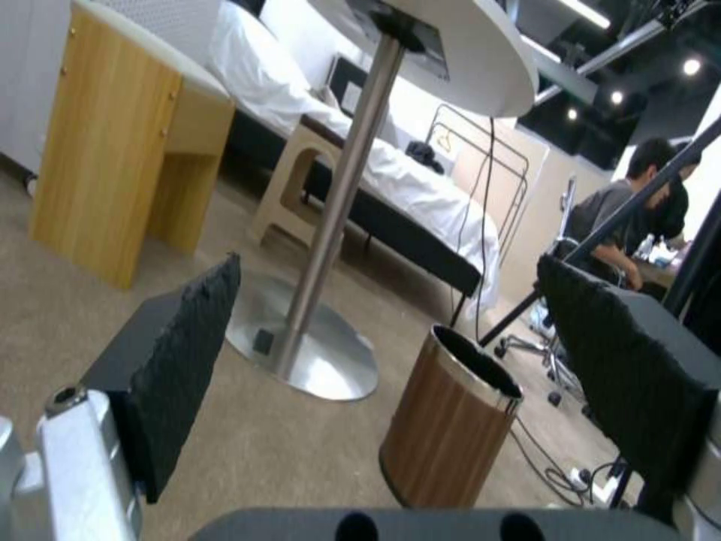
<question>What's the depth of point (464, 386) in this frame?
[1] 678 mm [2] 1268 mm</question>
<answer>[1] 678 mm</answer>
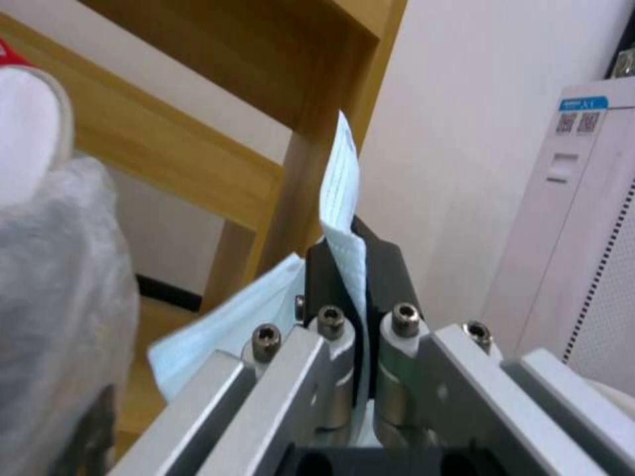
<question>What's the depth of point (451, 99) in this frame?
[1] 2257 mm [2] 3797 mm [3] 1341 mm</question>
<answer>[3] 1341 mm</answer>
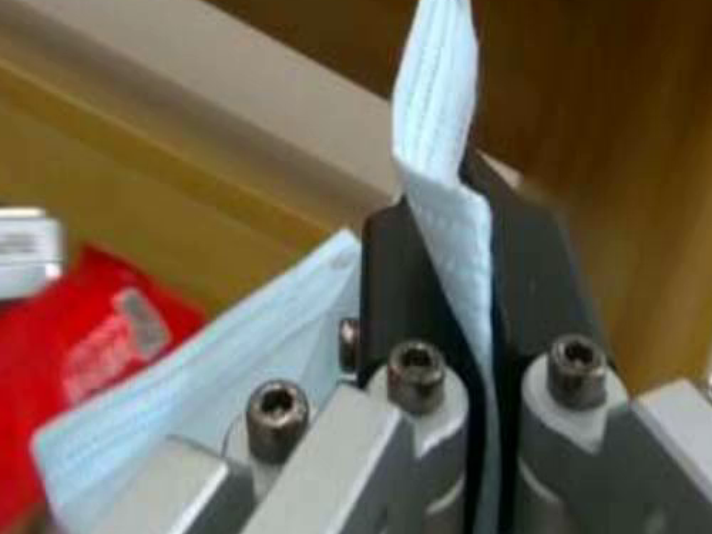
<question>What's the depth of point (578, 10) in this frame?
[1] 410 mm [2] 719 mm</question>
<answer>[2] 719 mm</answer>
